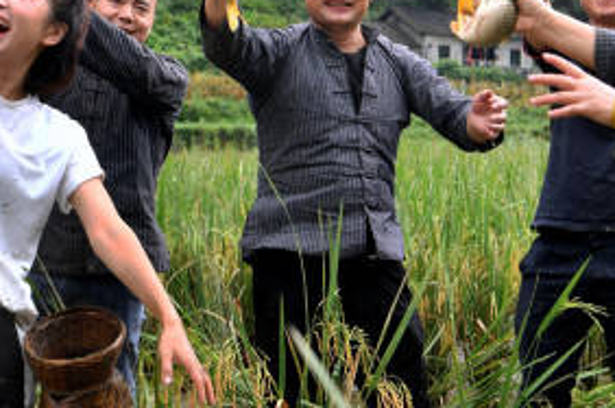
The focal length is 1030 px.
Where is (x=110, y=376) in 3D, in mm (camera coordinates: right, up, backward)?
(-391, -340, -2062)

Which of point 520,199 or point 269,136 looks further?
point 520,199

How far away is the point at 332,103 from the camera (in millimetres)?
3149

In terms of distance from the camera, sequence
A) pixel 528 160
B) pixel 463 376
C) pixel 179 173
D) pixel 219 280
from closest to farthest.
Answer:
1. pixel 463 376
2. pixel 219 280
3. pixel 179 173
4. pixel 528 160

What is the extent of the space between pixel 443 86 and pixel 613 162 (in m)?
0.58

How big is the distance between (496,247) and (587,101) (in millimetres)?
2726

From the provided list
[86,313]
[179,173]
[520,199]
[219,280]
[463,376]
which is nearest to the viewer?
[86,313]

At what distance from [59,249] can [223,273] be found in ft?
4.43

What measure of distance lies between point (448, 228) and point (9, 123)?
286cm

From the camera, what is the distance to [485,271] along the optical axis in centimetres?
441

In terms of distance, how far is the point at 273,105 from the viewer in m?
3.20

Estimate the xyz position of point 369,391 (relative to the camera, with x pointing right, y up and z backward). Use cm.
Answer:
(16, -48, -270)

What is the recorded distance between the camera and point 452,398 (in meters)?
4.38

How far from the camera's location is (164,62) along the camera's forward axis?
3192mm

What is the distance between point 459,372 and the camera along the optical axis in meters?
2.85

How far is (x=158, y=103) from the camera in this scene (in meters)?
3.23

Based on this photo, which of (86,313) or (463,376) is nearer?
(86,313)

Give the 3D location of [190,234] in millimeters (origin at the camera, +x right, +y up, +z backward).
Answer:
(-542, -140, -4809)

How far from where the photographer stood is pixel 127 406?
6.96 feet

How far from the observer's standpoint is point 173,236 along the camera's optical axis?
16.4 feet

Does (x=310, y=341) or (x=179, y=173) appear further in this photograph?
(x=179, y=173)

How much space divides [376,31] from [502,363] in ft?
3.76

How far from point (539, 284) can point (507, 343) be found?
0.22 metres
